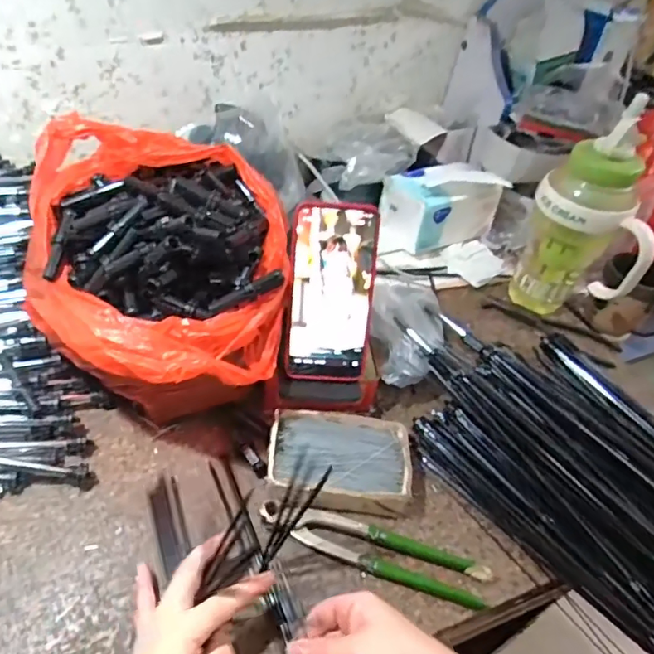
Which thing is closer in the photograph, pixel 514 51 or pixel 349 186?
pixel 349 186

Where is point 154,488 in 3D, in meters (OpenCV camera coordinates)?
(-0.160, 0.151, 0.474)

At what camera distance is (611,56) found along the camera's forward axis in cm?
87.8

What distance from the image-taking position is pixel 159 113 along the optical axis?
0.711 m

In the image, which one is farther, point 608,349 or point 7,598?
point 608,349

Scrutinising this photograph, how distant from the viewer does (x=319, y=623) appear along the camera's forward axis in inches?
15.03

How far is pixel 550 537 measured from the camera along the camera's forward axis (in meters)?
0.478

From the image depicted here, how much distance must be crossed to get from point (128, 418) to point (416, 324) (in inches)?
12.70

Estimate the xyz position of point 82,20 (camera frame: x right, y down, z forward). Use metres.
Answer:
(-0.278, -0.344, 0.612)

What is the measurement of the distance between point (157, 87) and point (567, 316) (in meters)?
0.613

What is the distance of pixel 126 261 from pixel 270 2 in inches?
16.78

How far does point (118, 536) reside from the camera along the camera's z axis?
437 millimetres

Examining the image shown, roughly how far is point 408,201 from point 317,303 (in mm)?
304

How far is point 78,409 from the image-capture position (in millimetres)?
524

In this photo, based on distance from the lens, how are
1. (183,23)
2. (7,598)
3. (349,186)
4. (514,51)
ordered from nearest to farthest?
(7,598), (183,23), (349,186), (514,51)

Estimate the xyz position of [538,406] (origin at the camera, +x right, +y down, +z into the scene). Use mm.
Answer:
(218, 85, 563)

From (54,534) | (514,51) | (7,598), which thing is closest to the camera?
(7,598)

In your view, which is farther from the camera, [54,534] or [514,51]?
[514,51]

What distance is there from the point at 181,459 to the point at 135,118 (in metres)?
0.463

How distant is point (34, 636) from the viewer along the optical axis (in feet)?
1.224

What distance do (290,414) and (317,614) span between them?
0.185 m

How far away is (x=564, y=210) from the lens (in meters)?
0.628

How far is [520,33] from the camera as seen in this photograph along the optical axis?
2.848 feet
